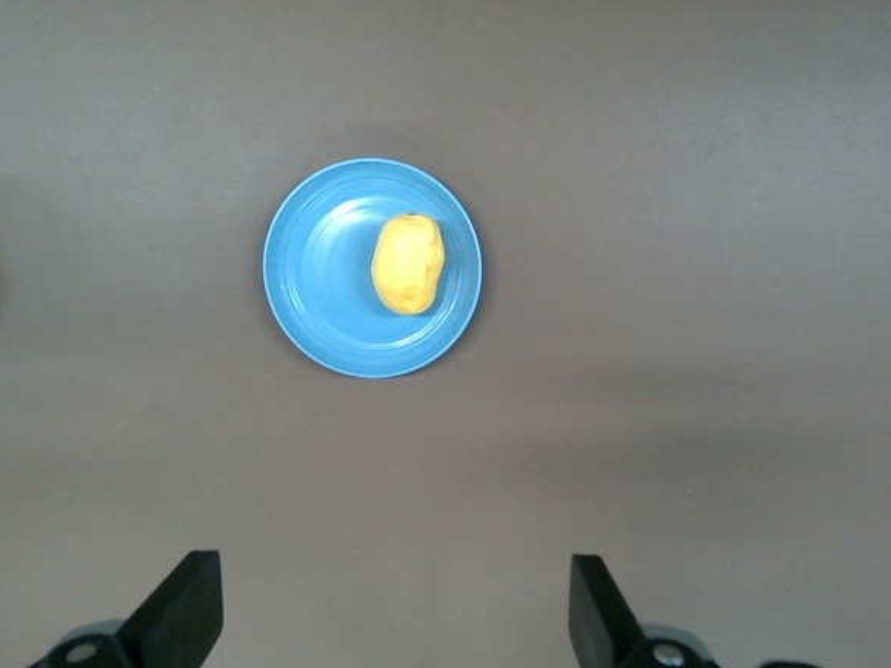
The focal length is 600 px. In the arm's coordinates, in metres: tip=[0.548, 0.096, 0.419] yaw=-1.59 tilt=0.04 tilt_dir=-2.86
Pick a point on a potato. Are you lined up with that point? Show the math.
Potato: pixel (408, 263)
Where the gripper would land: (419, 347)
Offset right in the picture ≈ -0.009 m
Offset up in the picture ≈ 0.079 m
Picture right, in the arm's axes = (cos(yaw), sin(yaw)) = (cos(-1.59), sin(-1.59)) = (-0.019, -1.000)
Picture up, in the arm's axes = (-sin(yaw), cos(yaw)) = (1.000, -0.019)
Move = offset right × picture right + offset up × picture up = -0.009 × (-0.019, -1.000) + 0.079 × (1.000, -0.019) = (0.079, 0.007) m
Target = tip + move = (0.548, 0.096) + (0.079, 0.007) = (0.627, 0.103) m
Length of the move = √(0.079² + 0.007²) = 0.079 m
Lined up (within 0.02 m)? 0.079 ≥ 0.02, so no
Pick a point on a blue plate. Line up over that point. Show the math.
Blue plate: pixel (322, 237)
Where the gripper would land: (419, 347)
Offset right in the picture ≈ -0.089 m
Offset up in the picture ≈ 0.103 m
Picture right, in the arm's axes = (cos(yaw), sin(yaw)) = (cos(-1.59), sin(-1.59)) = (-0.019, -1.000)
Picture up, in the arm's axes = (-sin(yaw), cos(yaw)) = (1.000, -0.019)
Move = offset right × picture right + offset up × picture up = -0.089 × (-0.019, -1.000) + 0.103 × (1.000, -0.019) = (0.105, 0.087) m
Target = tip + move = (0.548, 0.096) + (0.105, 0.087) = (0.653, 0.183) m
Length of the move = √(0.105² + 0.087²) = 0.136 m
Already lined up (within 0.02 m)? 0.136 ≥ 0.02, so no
